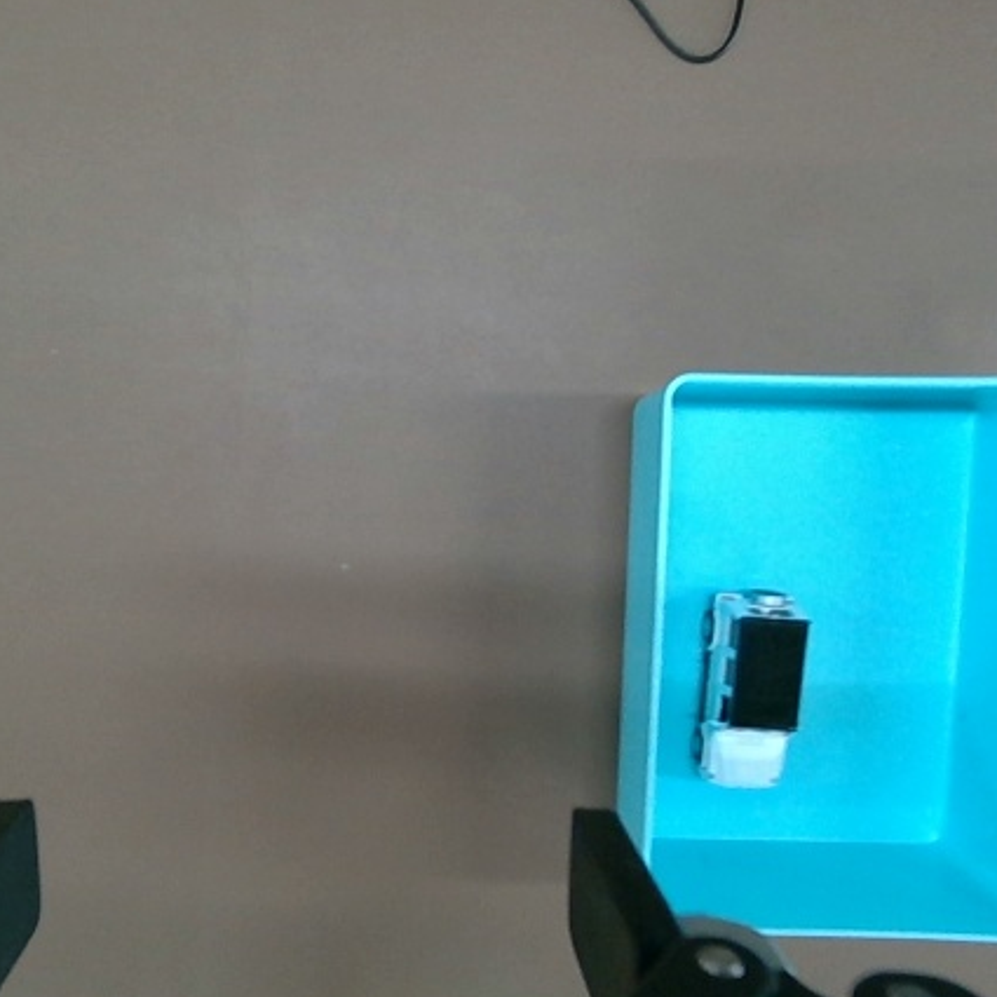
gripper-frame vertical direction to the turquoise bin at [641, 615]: Down.
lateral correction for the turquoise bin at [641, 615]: Right.
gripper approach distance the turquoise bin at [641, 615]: 14.8 in.
